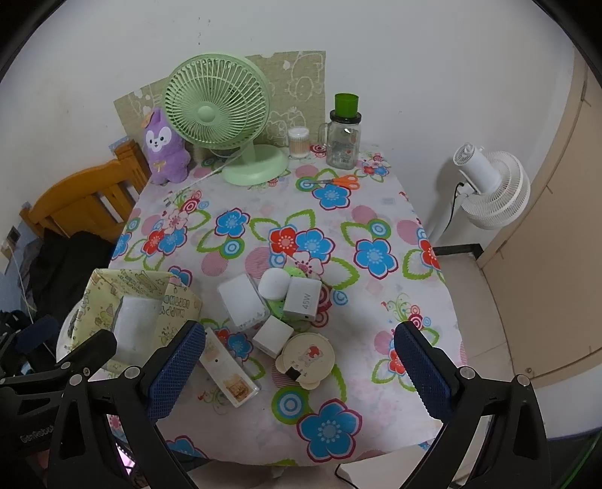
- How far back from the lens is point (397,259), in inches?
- 15.4 in
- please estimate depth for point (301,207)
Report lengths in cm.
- 47.5 cm
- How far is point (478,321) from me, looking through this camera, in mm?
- 989 mm
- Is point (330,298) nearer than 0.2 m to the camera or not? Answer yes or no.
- no
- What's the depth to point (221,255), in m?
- 0.417 m
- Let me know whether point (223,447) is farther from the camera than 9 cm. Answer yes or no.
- yes
